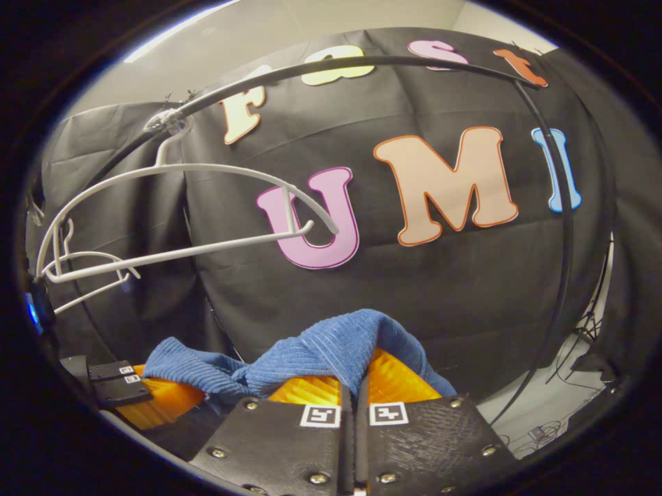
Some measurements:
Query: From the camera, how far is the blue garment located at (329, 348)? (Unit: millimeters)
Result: Depth: 104 millimeters.
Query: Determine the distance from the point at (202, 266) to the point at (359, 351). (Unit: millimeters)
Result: It's about 777 millimeters.
